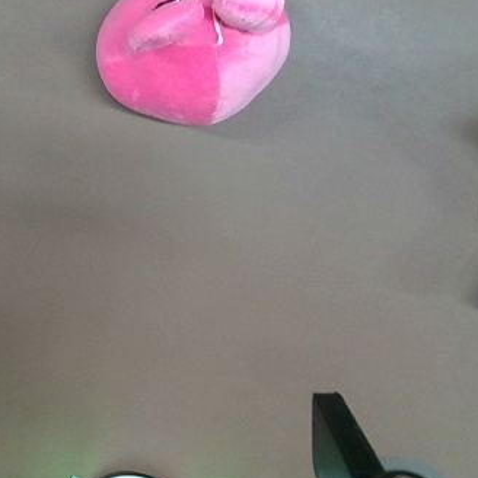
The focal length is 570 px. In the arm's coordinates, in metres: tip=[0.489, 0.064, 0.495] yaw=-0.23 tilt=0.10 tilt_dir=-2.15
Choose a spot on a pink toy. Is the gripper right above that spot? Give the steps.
Pink toy: pixel (196, 41)
Going straight down, the gripper lands at: (185, 156)
Offset right in the image ≈ 0.014 m
Offset up in the image ≈ 0.121 m
Image right, in the arm's axes = (cos(yaw), sin(yaw)) = (cos(-0.23), sin(-0.23)) = (0.974, -0.228)
Image up, in the arm's axes = (-sin(yaw), cos(yaw)) = (0.228, 0.974)
Move = offset right × image right + offset up × image up = 0.014 × (0.974, -0.228) + 0.121 × (0.228, 0.974) = (0.041, 0.115) m
Goal = tip + move = (0.489, 0.064) + (0.041, 0.115) = (0.530, 0.179) m
Length of the move = √(0.041² + 0.115²) = 0.122 m
Lined up (within 0.02 m)? 0.122 ≥ 0.02, so no
